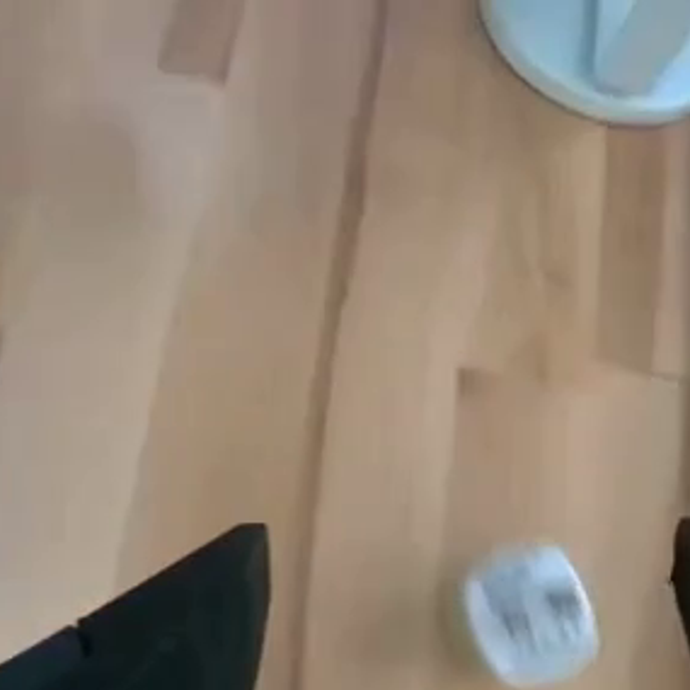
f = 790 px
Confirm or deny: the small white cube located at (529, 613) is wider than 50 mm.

No.

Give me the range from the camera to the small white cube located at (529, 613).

~194 mm.

